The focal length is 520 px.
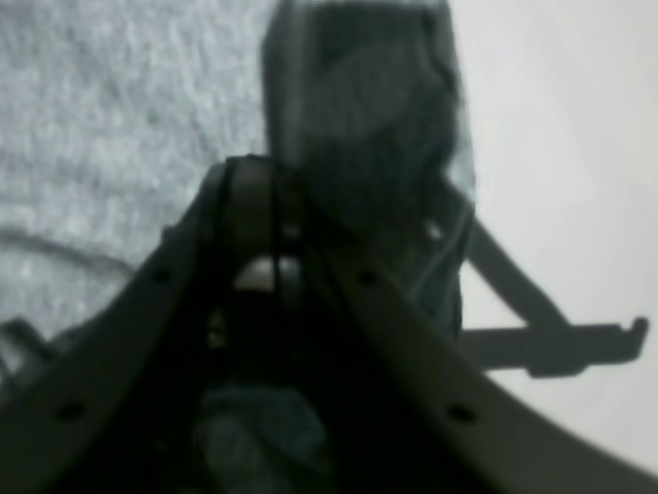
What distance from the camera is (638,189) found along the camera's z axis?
134mm

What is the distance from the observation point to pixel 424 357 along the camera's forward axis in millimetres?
70

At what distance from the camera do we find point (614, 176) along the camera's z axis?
0.132 metres

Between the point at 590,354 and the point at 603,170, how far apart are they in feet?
0.179

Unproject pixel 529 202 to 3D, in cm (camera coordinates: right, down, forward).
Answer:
(4.7, -1.1, 13.2)

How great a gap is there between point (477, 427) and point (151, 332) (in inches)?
1.68

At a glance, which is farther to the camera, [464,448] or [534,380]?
[534,380]

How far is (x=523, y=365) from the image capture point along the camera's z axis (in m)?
0.156

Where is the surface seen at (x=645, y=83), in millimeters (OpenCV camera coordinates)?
(69, -36, 123)

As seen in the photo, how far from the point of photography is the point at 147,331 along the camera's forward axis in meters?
0.071

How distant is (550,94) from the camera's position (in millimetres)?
122

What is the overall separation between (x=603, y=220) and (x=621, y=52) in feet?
0.130

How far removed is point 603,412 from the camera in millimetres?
166

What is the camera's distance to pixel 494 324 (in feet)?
0.489

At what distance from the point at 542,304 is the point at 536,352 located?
1.6cm

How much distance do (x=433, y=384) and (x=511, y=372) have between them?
0.331ft

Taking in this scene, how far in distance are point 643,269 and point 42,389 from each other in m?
0.141

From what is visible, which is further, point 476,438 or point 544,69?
point 544,69

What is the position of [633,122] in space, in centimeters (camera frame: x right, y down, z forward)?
(6.8, -2.9, 12.6)

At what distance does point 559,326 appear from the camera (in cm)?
15.1
